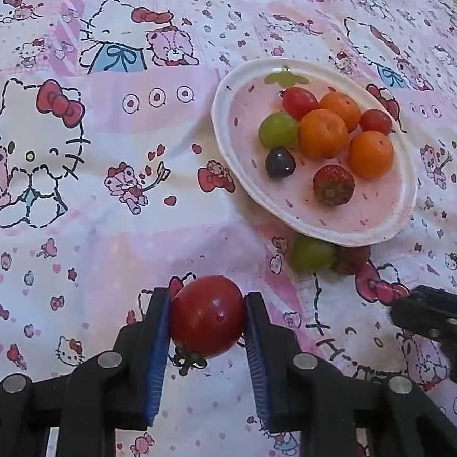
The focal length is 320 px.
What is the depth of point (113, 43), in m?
0.256
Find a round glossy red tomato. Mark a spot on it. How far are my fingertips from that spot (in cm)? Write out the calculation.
Where the fingertips would meet: pixel (205, 302), depth ≈ 13.1 cm
Round glossy red tomato: pixel (208, 316), depth ≈ 10.6 cm
Ahead = object depth - fingertip depth = 10.6 - 13.1 = -2.5 cm
Right of the fingertips ≈ 0.1 cm
Down from the fingertips ≈ -0.2 cm
Total distance = sqrt(ahead^2 + right^2 + down^2) = sqrt((-2.5)^2 + 0.1^2 + (-0.2)^2) = 2.5 cm
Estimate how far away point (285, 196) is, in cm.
24.4
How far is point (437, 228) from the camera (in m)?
0.250
